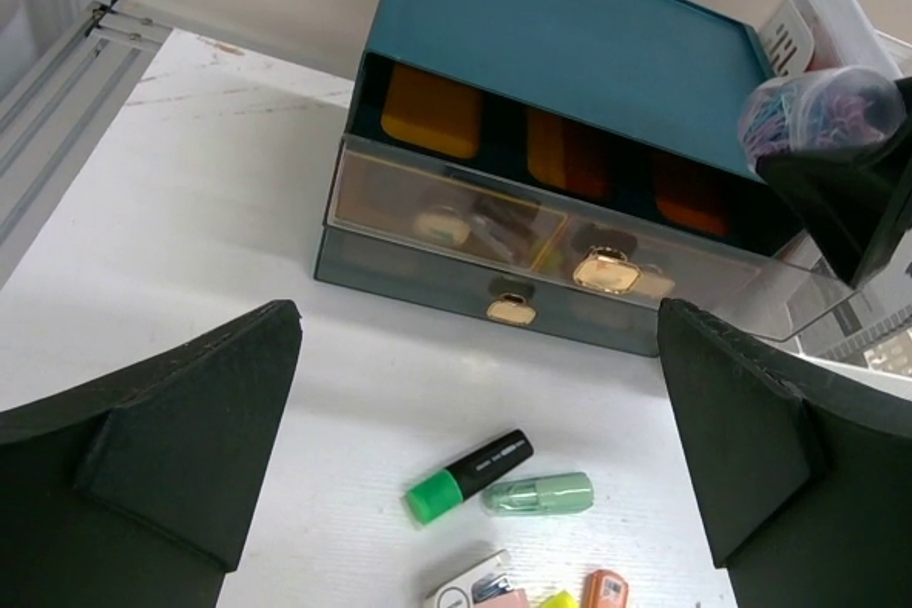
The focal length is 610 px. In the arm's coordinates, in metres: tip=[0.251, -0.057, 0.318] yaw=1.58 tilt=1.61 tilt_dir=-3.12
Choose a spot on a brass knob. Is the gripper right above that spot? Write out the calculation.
Brass knob: pixel (513, 310)
Spot straight below the gripper: (314, 585)
Error right in the image ≈ 0.115 m
Error up in the image ≈ 0.200 m
Image right, in the arm's axes = (cos(yaw), sin(yaw)) = (cos(1.58), sin(1.58)) = (-0.009, 1.000)
Image up, in the arm's axes = (-sin(yaw), cos(yaw)) = (-1.000, -0.009)
Move = error right × image right + error up × image up = 0.115 × (-0.009, 1.000) + 0.200 × (-1.000, -0.009) = (-0.201, 0.113) m
New position = tip + move = (0.251, -0.057) + (-0.201, 0.113) = (0.050, 0.056) m
Distance to move = √((-0.201)² + 0.113²) = 0.231 m
Lined up (within 0.02 m)? 0.231 ≥ 0.02, so no
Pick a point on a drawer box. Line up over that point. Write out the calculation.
Drawer box: pixel (543, 175)
Spot straight below the gripper: (314, 585)
Error right in the image ≈ 0.097 m
Error up in the image ≈ 0.243 m
Image right, in the arm's axes = (cos(yaw), sin(yaw)) = (cos(1.58), sin(1.58)) = (-0.009, 1.000)
Image up, in the arm's axes = (-sin(yaw), cos(yaw)) = (-1.000, -0.009)
Move = error right × image right + error up × image up = 0.097 × (-0.009, 1.000) + 0.243 × (-1.000, -0.009) = (-0.244, 0.095) m
New position = tip + move = (0.251, -0.057) + (-0.244, 0.095) = (0.007, 0.038) m
Distance to move = √((-0.244)² + 0.095²) = 0.262 m
Lined up before moving (within 0.02 m)? 0.262 ≥ 0.02, so no
